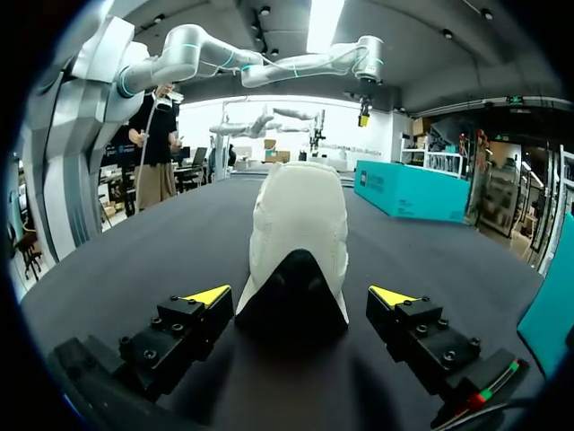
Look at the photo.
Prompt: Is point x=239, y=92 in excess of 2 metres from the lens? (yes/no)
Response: Yes

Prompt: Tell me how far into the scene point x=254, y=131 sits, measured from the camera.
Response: Around 166.3 centimetres

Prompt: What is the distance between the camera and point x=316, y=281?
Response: Around 9.5 centimetres

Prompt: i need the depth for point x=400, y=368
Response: Around 8.9 centimetres

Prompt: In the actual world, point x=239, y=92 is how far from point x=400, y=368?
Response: Around 566.8 centimetres

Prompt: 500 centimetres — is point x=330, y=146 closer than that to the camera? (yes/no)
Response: Yes

